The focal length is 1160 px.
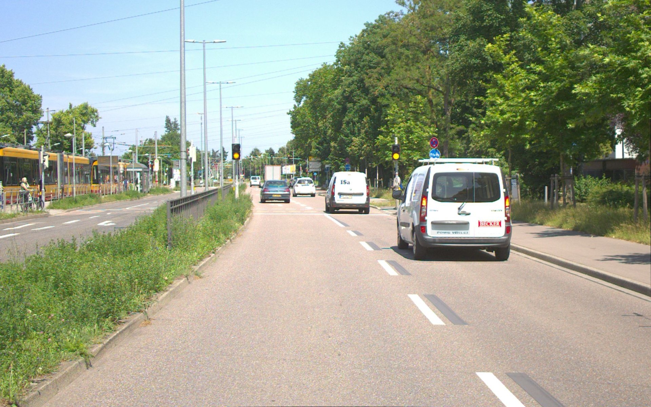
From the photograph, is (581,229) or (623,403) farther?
(581,229)

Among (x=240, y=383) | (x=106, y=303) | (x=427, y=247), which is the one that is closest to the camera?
(x=240, y=383)

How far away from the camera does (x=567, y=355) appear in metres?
10.2

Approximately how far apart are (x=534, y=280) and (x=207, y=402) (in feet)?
33.9

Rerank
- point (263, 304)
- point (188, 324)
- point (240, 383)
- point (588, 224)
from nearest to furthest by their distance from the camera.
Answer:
point (240, 383), point (188, 324), point (263, 304), point (588, 224)

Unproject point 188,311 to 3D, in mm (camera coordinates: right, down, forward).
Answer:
(-1518, 1252, 13032)

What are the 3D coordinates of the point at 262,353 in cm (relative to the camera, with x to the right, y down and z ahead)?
(-53, 133, 1009)

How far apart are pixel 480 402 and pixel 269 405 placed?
1500 millimetres

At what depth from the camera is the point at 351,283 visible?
1663 cm

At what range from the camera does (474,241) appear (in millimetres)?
20259

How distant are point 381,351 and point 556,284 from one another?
282 inches

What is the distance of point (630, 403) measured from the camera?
8.03m

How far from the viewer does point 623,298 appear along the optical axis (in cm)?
1501

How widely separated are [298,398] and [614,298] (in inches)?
315

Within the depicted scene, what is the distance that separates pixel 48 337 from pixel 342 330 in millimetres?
3210

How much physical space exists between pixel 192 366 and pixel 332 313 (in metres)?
3.76

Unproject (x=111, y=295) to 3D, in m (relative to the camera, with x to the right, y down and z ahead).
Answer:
(-1.98, 0.89, 10.85)

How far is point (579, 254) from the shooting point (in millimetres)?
21441

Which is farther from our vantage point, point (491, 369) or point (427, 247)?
point (427, 247)

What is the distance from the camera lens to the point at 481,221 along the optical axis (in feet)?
66.6

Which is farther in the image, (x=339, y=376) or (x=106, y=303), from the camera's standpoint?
(x=106, y=303)

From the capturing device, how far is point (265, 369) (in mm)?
9217

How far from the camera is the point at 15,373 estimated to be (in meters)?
7.71
